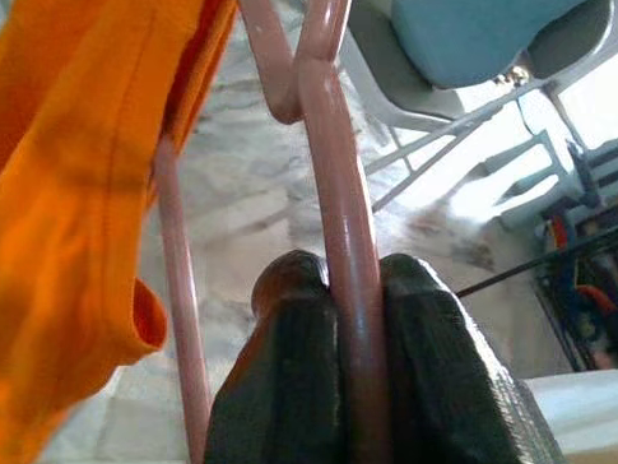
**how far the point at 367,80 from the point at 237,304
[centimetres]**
47.8 centimetres.

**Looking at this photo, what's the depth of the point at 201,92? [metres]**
0.199 metres.

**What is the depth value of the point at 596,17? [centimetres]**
97.3 centimetres.

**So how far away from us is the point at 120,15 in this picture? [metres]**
0.160 metres.

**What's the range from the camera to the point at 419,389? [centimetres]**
6.1 centimetres.

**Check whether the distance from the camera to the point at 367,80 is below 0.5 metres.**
No.

